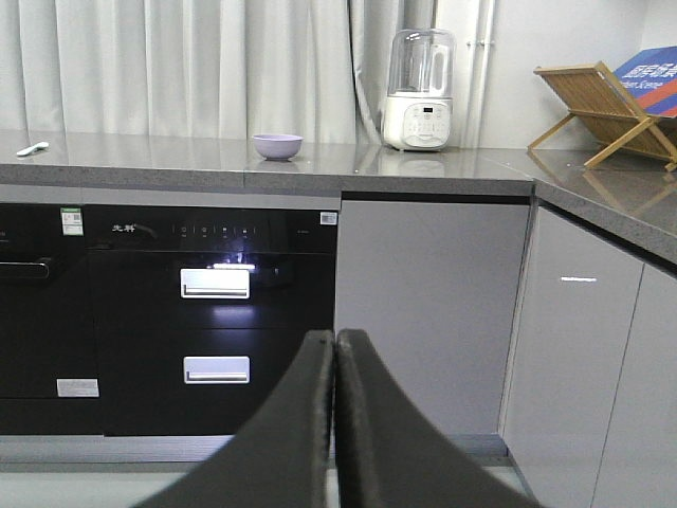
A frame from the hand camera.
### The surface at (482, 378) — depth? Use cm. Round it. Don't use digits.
one hundred forty-two centimetres

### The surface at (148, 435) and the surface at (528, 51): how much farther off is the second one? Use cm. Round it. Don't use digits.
thirty-seven centimetres

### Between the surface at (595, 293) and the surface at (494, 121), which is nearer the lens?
the surface at (595, 293)

